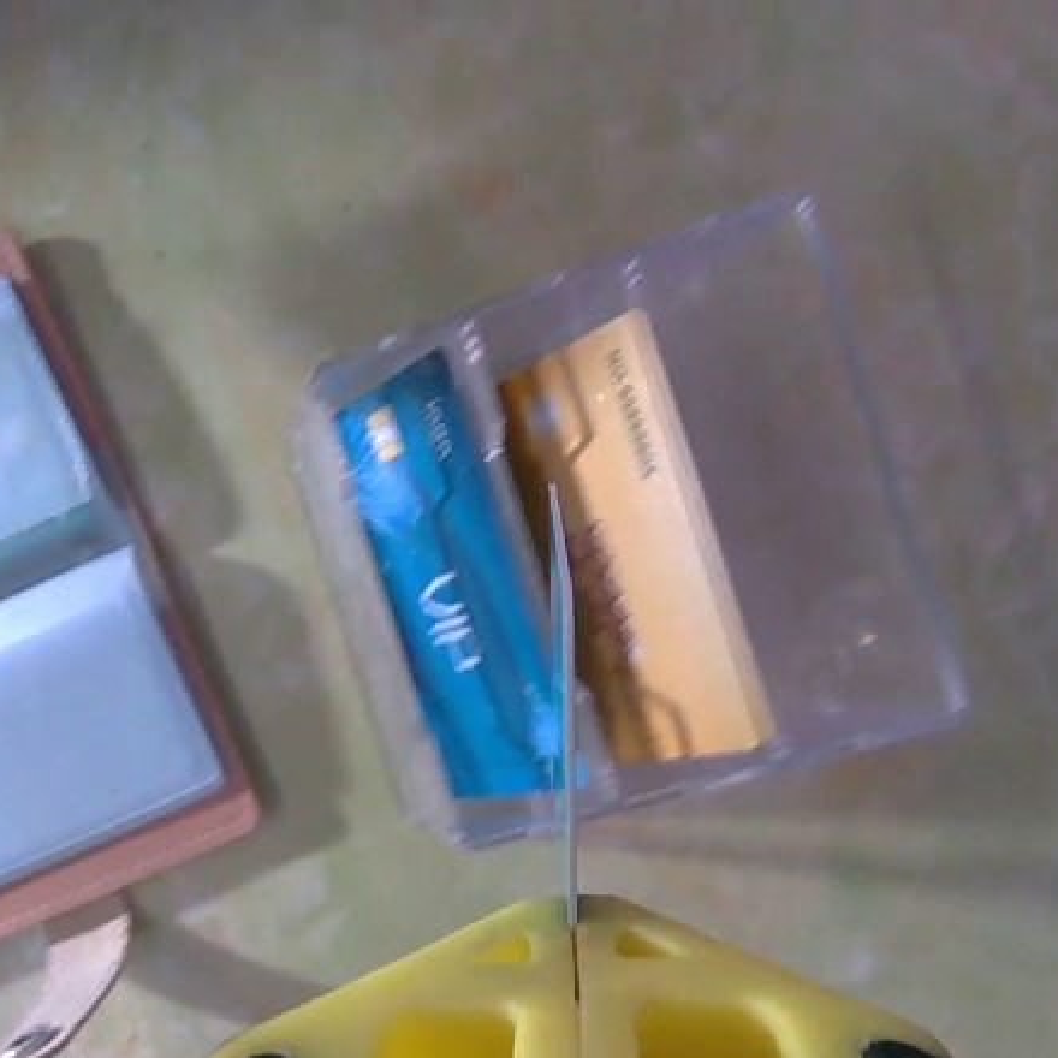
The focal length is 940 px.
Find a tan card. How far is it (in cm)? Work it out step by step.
Location: (664, 662)
Opposite edges: (565, 347), (692, 756)
Span in the image = √((692 − 565)² + (756 − 347)²) = 428 px
Actual span ≈ 8.5 cm
Distance from the camera = focal length × actual span ÷ span in the image = 940 × 8.5 ÷ 428 = 18.7 cm
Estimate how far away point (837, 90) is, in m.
0.23
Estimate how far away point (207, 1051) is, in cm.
23.2
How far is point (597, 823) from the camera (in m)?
0.23
